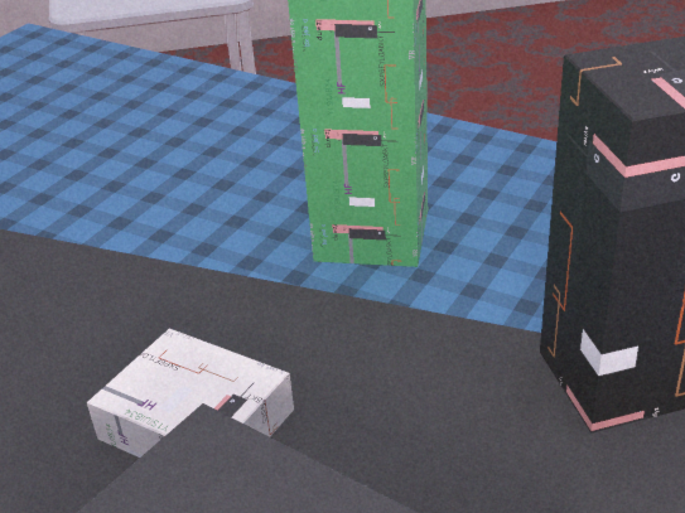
Point (352, 120) is how far from the box at (645, 223)?
Answer:
Straight line: 8.4 inches.
Length of the straight line joining point (81, 4) and point (572, 308)?
Answer:
The distance is about 76.2 inches.
What's the extra depth of point (427, 374) beyond the box at (645, 223)?
Answer:
4.9 inches more distance.
Roughly how far is point (71, 117) from point (427, 374) in the actual scene?
Answer:
Around 17.3 inches, point to point.
Tell me how far into the scene point (352, 120) sits, measured from the camera.
Answer:
Roughly 23.4 inches.
Tell me how far into the scene point (19, 385) sits, measured from the camera.
Answer:
Roughly 23.0 inches.
Tell me the distance from the viewpoint to point (242, 468).
Answer:
Its depth is about 16.8 inches.
Looking at this photo, would you say point (71, 117) is nearer to the camera than point (572, 308)?
Answer:
No.
